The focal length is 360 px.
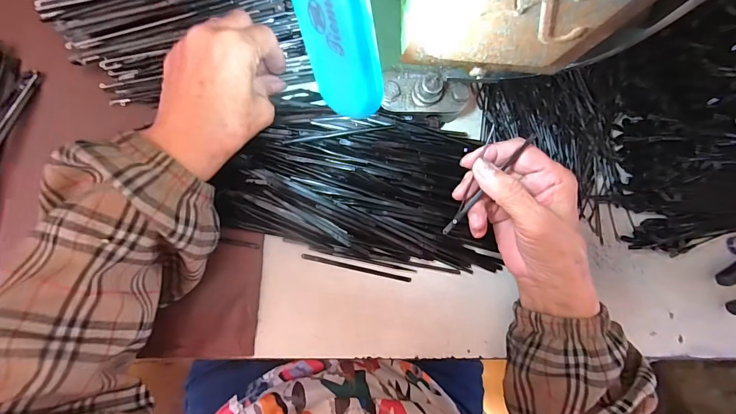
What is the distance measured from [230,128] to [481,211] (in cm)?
19.3

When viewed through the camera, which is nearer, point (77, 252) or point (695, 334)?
point (77, 252)

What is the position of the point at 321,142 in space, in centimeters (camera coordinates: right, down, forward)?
(-4.0, -5.5, 30.3)

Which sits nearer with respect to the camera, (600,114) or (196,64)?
(196,64)

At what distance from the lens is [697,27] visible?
30.2 cm

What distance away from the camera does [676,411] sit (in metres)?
0.671

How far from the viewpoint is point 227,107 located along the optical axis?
0.239m

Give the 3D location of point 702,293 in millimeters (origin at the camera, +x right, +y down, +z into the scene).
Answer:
(341, 88, 362)

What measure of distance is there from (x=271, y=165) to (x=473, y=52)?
191mm

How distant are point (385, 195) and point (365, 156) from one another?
38 mm

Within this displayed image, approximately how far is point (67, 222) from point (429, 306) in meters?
0.273

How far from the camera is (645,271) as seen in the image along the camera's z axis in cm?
35.4

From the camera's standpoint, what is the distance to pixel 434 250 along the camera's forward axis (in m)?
0.318

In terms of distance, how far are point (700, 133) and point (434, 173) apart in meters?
0.246

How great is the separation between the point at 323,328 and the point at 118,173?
0.197 meters

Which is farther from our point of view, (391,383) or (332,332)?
(391,383)

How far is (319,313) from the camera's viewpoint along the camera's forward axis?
313mm

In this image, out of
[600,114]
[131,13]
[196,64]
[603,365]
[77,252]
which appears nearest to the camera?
[77,252]

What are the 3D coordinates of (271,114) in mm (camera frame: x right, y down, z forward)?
(-76, -73, 280)

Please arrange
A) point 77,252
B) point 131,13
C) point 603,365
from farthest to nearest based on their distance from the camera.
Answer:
1. point 131,13
2. point 603,365
3. point 77,252

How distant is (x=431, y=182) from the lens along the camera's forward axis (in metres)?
0.317

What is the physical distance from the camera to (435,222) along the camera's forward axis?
1.033ft

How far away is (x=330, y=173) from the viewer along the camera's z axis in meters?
0.304
